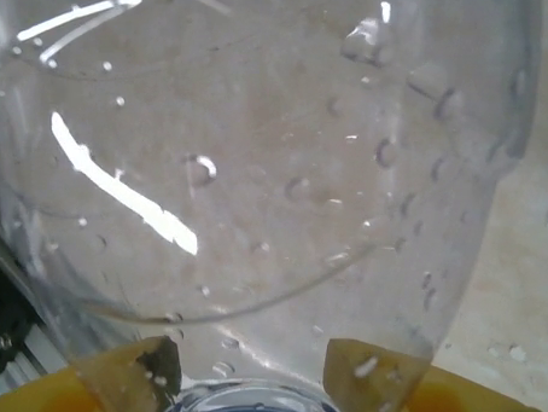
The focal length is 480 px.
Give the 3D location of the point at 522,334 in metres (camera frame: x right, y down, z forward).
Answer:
(0.131, 0.068, 0.259)

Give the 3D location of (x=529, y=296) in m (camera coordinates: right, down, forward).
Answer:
(0.136, 0.048, 0.260)

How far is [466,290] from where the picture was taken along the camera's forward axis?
10.77 inches

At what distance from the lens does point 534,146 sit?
270mm

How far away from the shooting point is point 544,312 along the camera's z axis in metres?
0.256

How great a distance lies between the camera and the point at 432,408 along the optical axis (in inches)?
2.67

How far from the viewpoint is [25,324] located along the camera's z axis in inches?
16.55

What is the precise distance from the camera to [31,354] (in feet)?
1.388

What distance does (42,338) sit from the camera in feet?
1.367

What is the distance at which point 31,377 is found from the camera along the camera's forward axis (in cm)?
41.0

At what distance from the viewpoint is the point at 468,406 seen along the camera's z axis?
0.067 metres
